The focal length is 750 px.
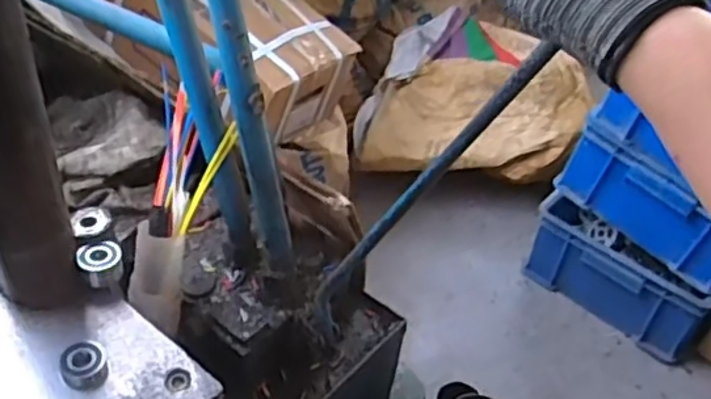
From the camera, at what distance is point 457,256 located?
1289 millimetres

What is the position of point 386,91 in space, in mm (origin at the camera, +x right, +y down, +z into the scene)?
(58, -204, 1413)

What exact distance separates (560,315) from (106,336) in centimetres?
85.1

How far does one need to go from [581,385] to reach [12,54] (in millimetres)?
959

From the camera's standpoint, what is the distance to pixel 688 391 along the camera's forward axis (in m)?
1.156

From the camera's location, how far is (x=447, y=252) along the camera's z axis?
1.297m

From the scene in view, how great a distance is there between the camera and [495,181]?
55.26 inches

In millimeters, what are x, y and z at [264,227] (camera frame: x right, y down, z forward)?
(-85, 26, 696)

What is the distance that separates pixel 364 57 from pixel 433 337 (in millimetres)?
629

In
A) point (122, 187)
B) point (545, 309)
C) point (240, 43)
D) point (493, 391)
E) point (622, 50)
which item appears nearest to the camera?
point (622, 50)

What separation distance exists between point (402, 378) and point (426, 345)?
0.089 meters

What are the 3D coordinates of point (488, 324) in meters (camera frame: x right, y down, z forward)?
(0.225, 0.212, 1.257)

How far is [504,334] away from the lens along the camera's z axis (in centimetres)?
124.5

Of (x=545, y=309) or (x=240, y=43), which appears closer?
(x=240, y=43)

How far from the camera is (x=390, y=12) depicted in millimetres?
1510

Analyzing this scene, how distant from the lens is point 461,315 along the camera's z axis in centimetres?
127.4

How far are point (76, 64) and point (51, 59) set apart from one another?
34 millimetres

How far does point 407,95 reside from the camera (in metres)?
1.436

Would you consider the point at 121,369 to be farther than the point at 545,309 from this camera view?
No

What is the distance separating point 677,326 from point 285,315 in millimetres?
719

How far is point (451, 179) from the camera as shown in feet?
4.516

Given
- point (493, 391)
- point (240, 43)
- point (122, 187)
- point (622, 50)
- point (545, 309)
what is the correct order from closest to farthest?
point (622, 50), point (240, 43), point (122, 187), point (493, 391), point (545, 309)

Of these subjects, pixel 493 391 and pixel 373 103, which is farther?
pixel 373 103
